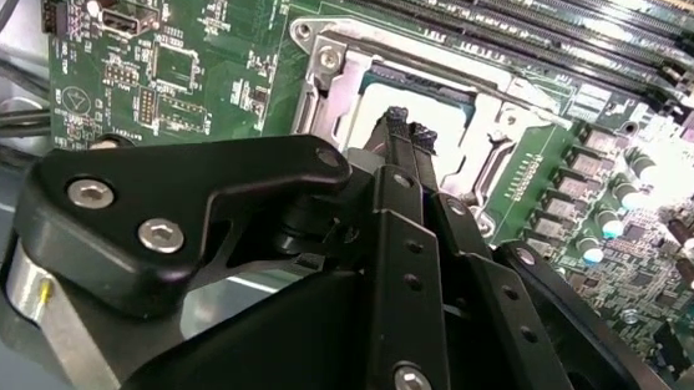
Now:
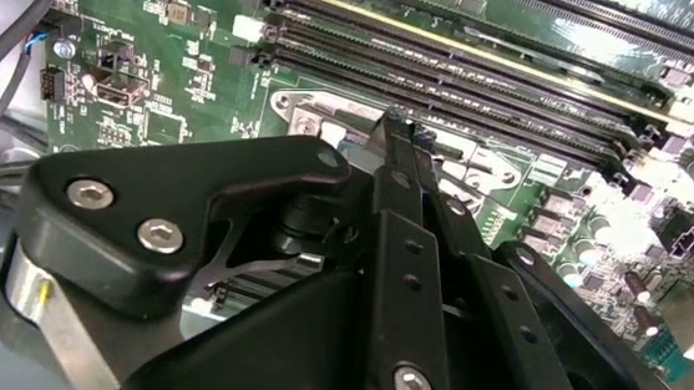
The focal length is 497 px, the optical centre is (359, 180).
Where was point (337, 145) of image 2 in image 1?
[360, 79]
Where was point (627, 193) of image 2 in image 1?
[680, 122]
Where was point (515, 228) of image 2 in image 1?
[551, 172]
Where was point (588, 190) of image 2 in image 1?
[632, 126]
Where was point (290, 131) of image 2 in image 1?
[310, 65]
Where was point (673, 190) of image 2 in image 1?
out of view
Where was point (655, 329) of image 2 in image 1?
out of view
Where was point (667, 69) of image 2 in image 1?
out of view
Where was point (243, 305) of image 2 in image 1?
hidden
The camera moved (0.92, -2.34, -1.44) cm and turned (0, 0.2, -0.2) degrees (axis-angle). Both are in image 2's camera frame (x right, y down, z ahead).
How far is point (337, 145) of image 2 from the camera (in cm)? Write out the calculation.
Same point in image 1: (360, 79)
Lens distortion: small
Without the rotation = (360, 79) rotated by (0, -0.2, 0.2) degrees = (359, 79)
Shift in y = 79 - 145 = -66 px
Pixels from centre = 79 - 180 = -101 px
Depth = (focal length × move down - pixels from centre × move ahead) / shift = (497 × (-2.34) - (-101) × (-1.44)) / (-66) = (-1162.98 - 145.44) / (-66) = -1308.42 / (-66) = 19.8 cm
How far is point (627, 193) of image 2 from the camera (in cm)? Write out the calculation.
Same point in image 1: (680, 122)
Lens distortion: small
Without the rotation = (680, 122) rotated by (0, -0.2, 0.2) degrees = (678, 123)
Shift in y = 123 - 193 = -70 px
Pixels from centre = 123 - 180 = -57 px
Depth = (focal length × move down - pixels from centre × move ahead) / shift = (497 × (-2.34) - (-57) × (-1.44)) / (-70) = (-1162.98 - 82.08) / (-70) = -1245.06 / (-70) = 17.8 cm
